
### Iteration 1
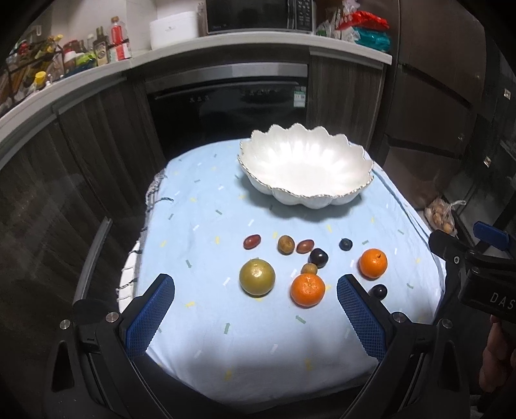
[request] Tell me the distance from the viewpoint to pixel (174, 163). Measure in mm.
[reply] The range from the camera to pixel (174, 163) is 483 mm.
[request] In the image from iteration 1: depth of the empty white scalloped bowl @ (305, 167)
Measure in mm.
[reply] Relative to the camera, the empty white scalloped bowl @ (305, 167) sits at a depth of 444 mm.
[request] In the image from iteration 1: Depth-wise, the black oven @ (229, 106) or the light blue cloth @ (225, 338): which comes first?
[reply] Between the black oven @ (229, 106) and the light blue cloth @ (225, 338), the one closer to the camera is the light blue cloth.

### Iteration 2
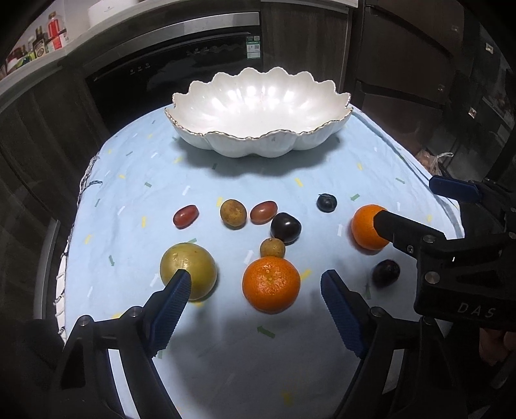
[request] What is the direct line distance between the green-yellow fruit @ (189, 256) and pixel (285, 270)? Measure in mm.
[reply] Between the green-yellow fruit @ (189, 256) and pixel (285, 270), the distance is 73 mm.
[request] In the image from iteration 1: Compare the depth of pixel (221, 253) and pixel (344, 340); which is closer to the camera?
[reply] Between pixel (221, 253) and pixel (344, 340), the one closer to the camera is pixel (344, 340).
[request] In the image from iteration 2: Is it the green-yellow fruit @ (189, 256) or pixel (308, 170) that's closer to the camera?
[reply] Measured from the camera, the closer of the green-yellow fruit @ (189, 256) and pixel (308, 170) is the green-yellow fruit @ (189, 256).
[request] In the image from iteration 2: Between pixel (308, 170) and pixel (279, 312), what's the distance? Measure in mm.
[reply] Straight-line distance, pixel (308, 170) to pixel (279, 312): 174 mm.
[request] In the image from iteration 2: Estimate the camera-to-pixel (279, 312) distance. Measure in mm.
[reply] Relative to the camera, pixel (279, 312) sits at a depth of 150 mm.
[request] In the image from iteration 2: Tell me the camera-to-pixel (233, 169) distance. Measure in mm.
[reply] In camera coordinates, pixel (233, 169) has a depth of 251 mm.
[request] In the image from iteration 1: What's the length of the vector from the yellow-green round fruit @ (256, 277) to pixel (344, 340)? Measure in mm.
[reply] The estimated distance from pixel (344, 340) to the yellow-green round fruit @ (256, 277) is 145 mm.
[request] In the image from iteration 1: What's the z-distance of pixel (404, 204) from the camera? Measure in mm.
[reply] Pixel (404, 204) appears at a camera distance of 356 mm.
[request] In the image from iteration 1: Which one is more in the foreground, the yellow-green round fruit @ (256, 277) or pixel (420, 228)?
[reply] Between the yellow-green round fruit @ (256, 277) and pixel (420, 228), the lens is nearest to the yellow-green round fruit @ (256, 277).
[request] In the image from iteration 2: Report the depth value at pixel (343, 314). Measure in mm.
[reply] Pixel (343, 314) appears at a camera distance of 78 mm.
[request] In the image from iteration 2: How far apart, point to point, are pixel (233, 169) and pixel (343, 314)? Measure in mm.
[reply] The distance separating pixel (233, 169) and pixel (343, 314) is roughly 216 mm.
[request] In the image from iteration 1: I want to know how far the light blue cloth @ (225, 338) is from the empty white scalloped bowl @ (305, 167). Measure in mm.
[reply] The light blue cloth @ (225, 338) and the empty white scalloped bowl @ (305, 167) are 386 mm apart.
